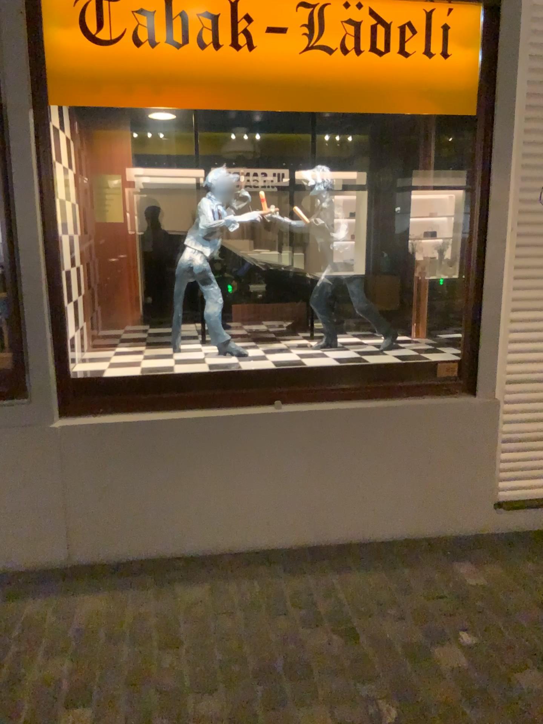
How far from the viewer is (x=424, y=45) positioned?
252cm

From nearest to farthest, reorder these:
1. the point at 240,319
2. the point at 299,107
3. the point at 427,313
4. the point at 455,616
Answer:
the point at 455,616, the point at 299,107, the point at 240,319, the point at 427,313

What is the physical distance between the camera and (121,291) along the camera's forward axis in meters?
2.52

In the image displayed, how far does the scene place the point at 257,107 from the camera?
245 centimetres

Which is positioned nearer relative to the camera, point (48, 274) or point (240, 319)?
point (48, 274)

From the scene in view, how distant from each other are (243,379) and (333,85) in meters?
1.30

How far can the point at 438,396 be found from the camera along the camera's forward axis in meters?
2.74

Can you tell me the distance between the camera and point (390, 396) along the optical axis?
2740 millimetres

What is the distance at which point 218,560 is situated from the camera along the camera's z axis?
261 centimetres

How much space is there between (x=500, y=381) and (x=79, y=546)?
2.01 m

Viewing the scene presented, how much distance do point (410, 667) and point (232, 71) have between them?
2300 millimetres

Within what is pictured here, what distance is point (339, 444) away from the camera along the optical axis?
268cm

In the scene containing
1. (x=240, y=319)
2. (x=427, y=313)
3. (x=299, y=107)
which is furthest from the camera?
(x=427, y=313)

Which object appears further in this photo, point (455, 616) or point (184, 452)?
point (184, 452)

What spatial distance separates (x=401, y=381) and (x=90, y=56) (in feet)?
6.21

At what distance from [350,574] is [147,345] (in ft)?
4.79

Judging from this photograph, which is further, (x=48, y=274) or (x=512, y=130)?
(x=512, y=130)

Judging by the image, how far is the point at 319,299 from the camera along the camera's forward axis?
3.05 m

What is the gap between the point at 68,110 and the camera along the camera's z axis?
235 centimetres

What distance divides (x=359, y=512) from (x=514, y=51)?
2.10 m

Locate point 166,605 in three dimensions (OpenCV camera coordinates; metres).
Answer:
(-0.40, 0.96, 2.31)

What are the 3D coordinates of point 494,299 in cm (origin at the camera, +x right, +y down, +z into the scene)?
(101, -24, 270)

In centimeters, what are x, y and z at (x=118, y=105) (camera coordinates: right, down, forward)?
(-59, -98, 236)
